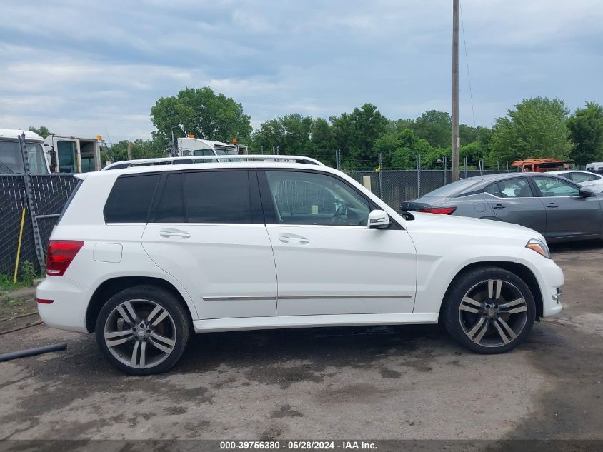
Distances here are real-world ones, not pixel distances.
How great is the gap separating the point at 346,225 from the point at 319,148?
164ft

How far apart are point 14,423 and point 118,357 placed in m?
0.91

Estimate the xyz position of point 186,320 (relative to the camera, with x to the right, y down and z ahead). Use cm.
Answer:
(-96, 78, 448)

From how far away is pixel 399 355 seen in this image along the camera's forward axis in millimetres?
4785

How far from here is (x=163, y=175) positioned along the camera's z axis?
4665mm

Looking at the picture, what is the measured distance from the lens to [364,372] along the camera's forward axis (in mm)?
4418

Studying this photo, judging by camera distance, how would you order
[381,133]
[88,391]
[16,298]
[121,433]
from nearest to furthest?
[121,433]
[88,391]
[16,298]
[381,133]

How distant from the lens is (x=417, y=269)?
4585 mm

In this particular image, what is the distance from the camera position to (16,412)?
12.8ft

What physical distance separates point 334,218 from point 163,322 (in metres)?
1.69

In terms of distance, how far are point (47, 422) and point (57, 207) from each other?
590 centimetres

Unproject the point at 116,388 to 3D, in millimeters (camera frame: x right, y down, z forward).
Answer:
(-1469, 1291, 4267)

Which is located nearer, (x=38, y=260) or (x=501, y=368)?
(x=501, y=368)

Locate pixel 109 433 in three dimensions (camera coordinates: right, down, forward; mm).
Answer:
(-1249, 1353, 3505)

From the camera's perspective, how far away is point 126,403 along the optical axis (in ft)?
13.1

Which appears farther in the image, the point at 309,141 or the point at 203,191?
the point at 309,141

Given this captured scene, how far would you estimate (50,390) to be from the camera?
430 centimetres

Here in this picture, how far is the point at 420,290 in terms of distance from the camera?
460cm

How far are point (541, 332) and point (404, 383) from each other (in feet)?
6.44

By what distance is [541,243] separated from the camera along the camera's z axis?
4.83m

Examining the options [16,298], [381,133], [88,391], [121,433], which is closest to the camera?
[121,433]

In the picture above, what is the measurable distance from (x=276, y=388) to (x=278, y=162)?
1971mm
